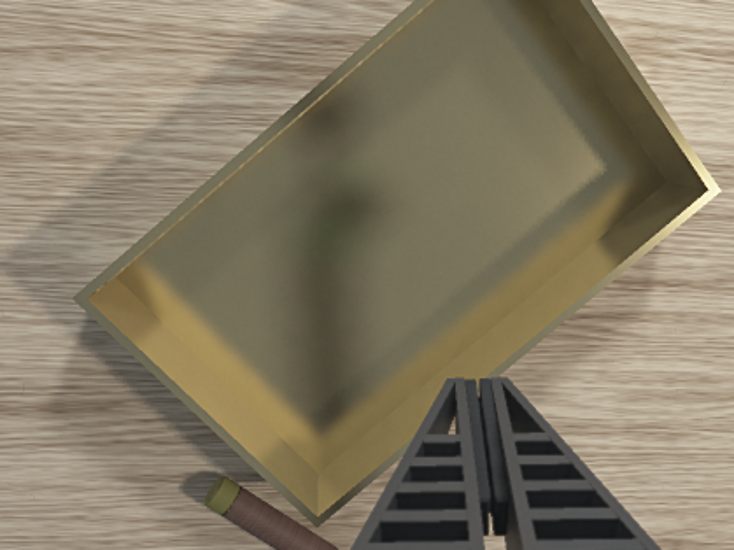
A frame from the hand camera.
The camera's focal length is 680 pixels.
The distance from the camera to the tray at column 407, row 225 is 309mm.
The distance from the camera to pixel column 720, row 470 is 351mm.
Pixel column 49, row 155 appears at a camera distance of 297mm.
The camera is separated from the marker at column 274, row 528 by 326mm.
